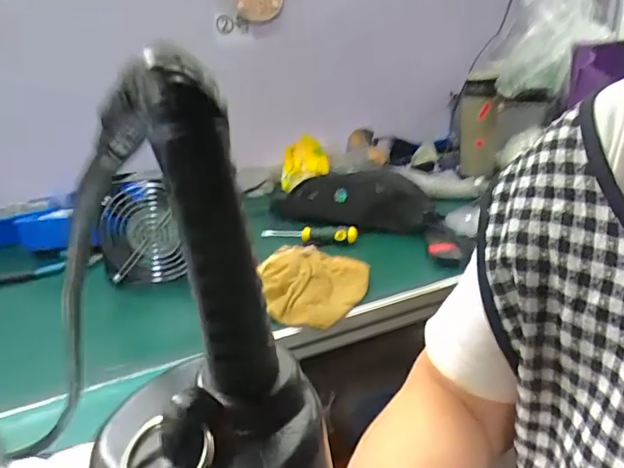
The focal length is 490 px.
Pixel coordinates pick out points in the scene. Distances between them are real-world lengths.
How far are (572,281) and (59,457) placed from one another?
0.306m

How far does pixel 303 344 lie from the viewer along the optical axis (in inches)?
22.35

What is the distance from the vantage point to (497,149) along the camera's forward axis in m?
0.991

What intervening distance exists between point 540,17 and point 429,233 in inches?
22.79

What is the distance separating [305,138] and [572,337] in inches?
32.64

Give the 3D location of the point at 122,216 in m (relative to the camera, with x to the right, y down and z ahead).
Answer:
(-0.258, -0.024, 0.666)

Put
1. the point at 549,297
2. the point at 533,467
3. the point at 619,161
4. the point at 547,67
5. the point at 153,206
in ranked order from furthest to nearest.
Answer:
the point at 547,67
the point at 153,206
the point at 533,467
the point at 549,297
the point at 619,161

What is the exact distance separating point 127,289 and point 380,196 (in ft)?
1.374

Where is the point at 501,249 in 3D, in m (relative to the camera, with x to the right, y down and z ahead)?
(0.102, 0.008, 0.264)

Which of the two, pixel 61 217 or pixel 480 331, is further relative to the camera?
pixel 61 217

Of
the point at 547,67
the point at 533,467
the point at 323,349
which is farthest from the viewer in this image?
the point at 547,67

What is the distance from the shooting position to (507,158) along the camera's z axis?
3.293 feet

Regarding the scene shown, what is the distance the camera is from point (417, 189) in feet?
2.908

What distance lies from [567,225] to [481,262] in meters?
0.054

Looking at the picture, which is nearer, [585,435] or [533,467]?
[585,435]

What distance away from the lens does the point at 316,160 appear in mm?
1050

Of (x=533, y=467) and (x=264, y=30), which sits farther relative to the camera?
(x=264, y=30)

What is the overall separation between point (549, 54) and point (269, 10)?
0.576 metres

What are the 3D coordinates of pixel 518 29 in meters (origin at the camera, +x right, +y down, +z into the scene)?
(0.450, -0.446, 1.071)

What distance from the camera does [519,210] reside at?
0.263 meters

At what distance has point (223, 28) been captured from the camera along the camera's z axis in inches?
36.43

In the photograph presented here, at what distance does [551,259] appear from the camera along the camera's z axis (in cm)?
24.5

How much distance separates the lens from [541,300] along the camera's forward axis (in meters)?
0.251
